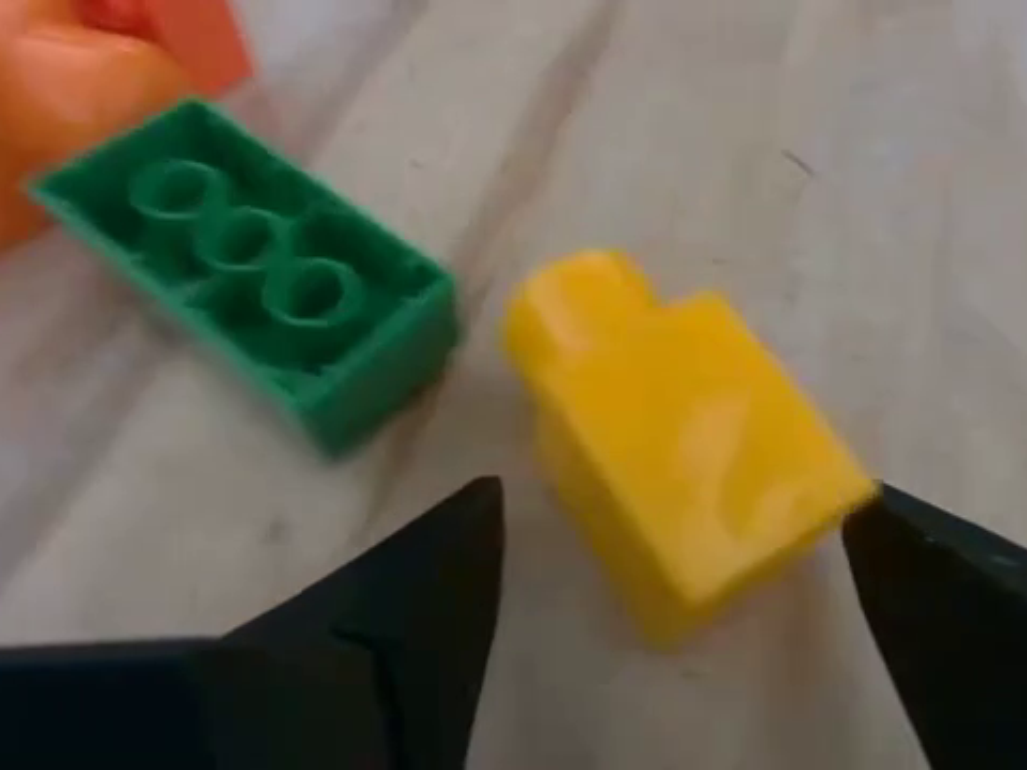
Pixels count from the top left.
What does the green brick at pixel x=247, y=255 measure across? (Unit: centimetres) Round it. approximately 3 cm
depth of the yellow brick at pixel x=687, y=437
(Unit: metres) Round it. approximately 0.09 m
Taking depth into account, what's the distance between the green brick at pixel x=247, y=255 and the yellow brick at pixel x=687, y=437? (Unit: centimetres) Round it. approximately 8 cm
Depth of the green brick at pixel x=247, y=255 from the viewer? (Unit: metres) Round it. approximately 0.11 m
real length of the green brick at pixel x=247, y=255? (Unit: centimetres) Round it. approximately 6 cm
